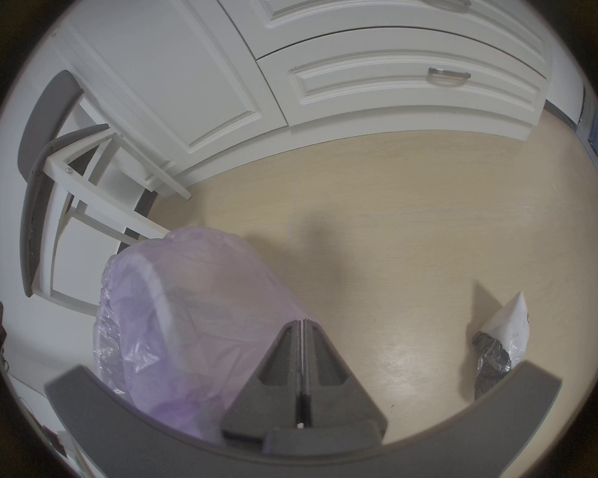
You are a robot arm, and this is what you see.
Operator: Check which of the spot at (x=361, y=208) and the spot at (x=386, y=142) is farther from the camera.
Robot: spot at (x=386, y=142)
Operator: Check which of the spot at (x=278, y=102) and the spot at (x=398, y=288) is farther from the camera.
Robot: spot at (x=278, y=102)
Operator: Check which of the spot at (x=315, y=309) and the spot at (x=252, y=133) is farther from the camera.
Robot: spot at (x=252, y=133)
